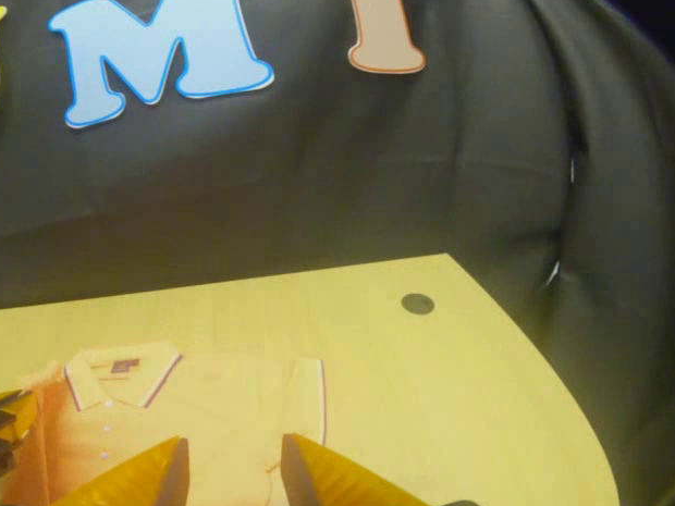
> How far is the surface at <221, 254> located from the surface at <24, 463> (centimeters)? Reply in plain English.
I'd say 47.7 cm.
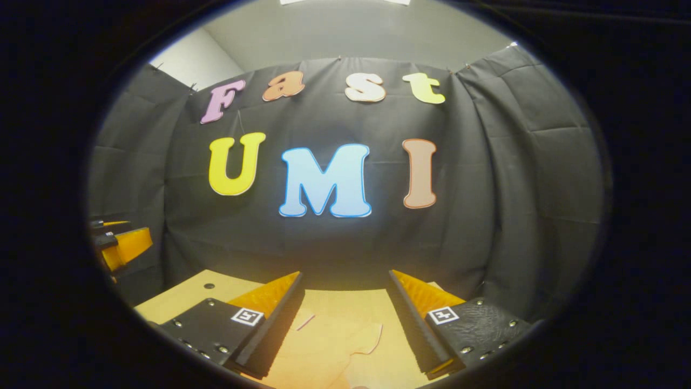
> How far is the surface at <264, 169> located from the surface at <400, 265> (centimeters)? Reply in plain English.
I'd say 71.9 cm.
